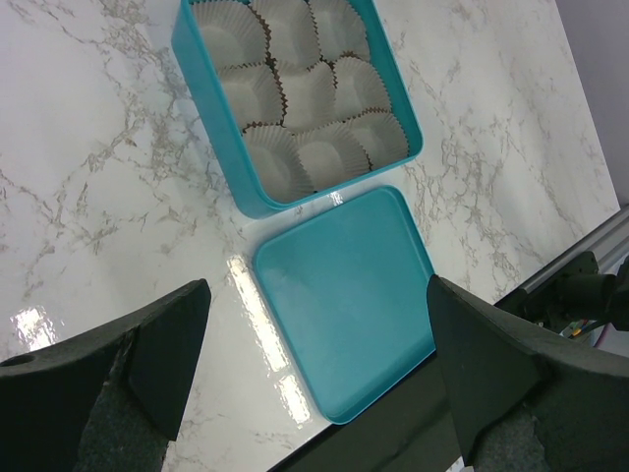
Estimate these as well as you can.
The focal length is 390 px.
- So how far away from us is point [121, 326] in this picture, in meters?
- approximately 0.094 meters
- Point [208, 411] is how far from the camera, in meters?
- approximately 0.311 meters
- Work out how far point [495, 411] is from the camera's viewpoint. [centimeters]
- approximately 9.0 centimeters
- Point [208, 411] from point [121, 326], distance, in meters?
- approximately 0.250 meters
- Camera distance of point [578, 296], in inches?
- approximately 20.0 inches
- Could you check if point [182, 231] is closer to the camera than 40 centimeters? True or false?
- true
